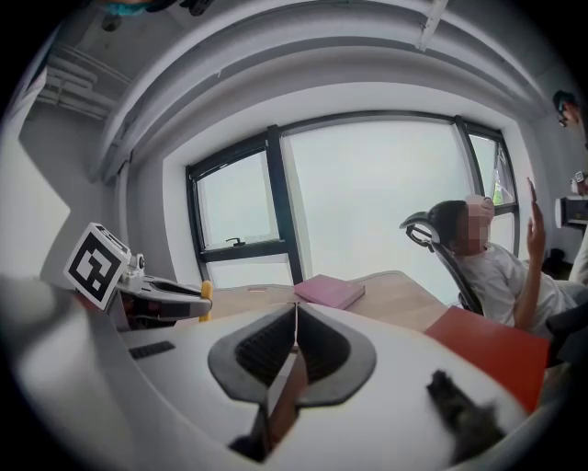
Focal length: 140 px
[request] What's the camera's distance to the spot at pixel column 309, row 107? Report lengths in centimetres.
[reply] 73.6
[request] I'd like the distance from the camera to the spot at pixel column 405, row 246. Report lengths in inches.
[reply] 34.7
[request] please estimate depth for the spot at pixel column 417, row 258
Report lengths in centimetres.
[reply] 86.4
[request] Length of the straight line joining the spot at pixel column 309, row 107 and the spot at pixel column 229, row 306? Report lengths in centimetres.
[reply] 124.7
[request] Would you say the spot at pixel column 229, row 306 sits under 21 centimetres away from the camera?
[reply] no
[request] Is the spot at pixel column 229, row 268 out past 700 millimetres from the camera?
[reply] yes
